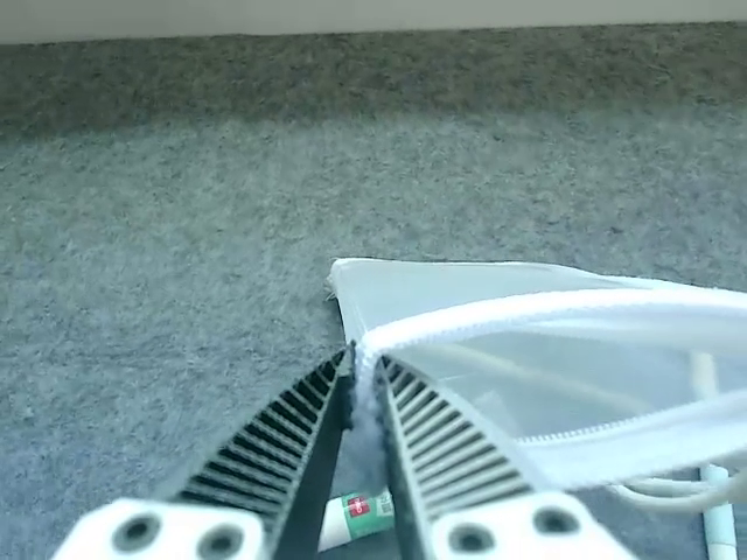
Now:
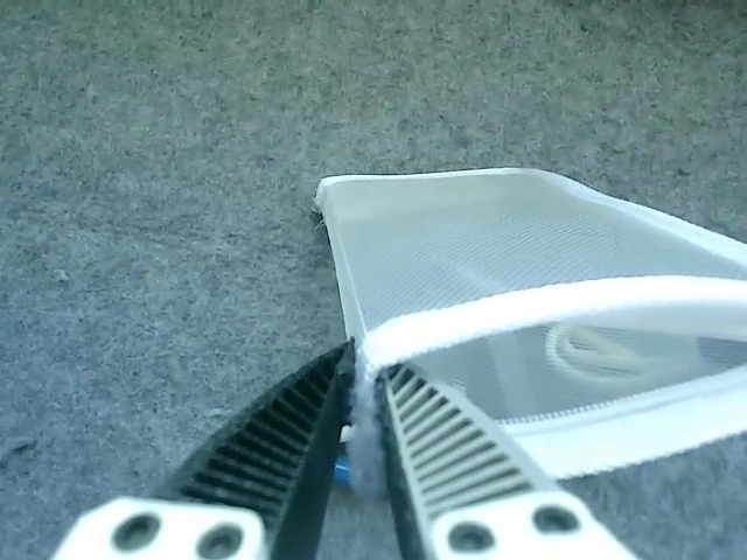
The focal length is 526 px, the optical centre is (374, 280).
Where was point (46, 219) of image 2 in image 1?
[16, 362]
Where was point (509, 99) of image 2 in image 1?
[447, 198]
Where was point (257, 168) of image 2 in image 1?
[224, 285]
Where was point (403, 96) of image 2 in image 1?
[353, 209]
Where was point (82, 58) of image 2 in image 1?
[64, 222]
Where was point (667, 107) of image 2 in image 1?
[585, 184]
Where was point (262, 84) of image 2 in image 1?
[227, 218]
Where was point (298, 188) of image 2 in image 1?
[265, 297]
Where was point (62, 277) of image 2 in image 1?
[28, 414]
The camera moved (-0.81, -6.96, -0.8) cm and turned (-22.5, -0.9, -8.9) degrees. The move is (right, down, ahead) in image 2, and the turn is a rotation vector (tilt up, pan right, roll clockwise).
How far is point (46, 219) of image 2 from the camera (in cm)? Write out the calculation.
Match in image 1: (16, 362)
Lens distortion: small
Without the rotation = (16, 362) rotated by (22.5, 0.9, 8.9) degrees = (23, 95)
Shift in y = 95 - 219 = -124 px
Pixels from centre = 95 - 280 = -185 px
Depth = (focal length * move down - pixels from centre * move ahead) / shift = (526 * (-6.96) - (-185) * (-0.8)) / (-124) = (-3660.96 - 148) / (-124) = -3808.96 / (-124) = 30.7 cm
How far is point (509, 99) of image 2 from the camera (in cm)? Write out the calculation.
Match in image 1: (447, 198)
Lens distortion: small
Without the rotation = (447, 198) rotated by (22.5, 0.9, 8.9) degrees = (499, -24)
Shift in y = -24 - 99 = -123 px
Pixels from centre = -24 - 280 = -304 px
Depth = (focal length * move down - pixels from centre * move ahead) / shift = (526 * (-6.96) - (-304) * (-0.8)) / (-123) = (-3660.96 - 243.2) / (-123) = -3904.16 / (-123) = 31.7 cm
